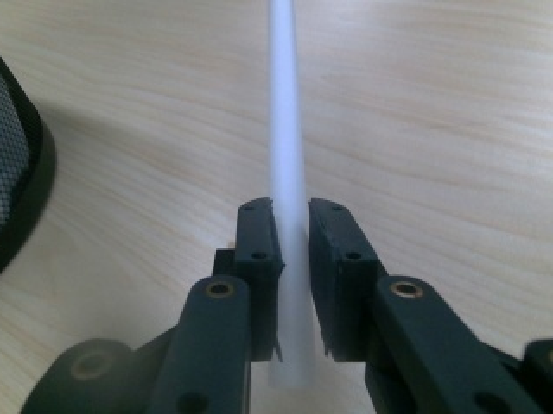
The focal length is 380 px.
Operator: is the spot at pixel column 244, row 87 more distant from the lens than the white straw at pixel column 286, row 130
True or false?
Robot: true
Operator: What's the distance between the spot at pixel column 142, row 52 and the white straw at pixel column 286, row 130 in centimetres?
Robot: 20
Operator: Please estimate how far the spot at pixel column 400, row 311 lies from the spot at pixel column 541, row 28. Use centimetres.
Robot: 26
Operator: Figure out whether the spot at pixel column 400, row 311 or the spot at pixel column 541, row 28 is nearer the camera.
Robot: spot at pixel column 400, row 311
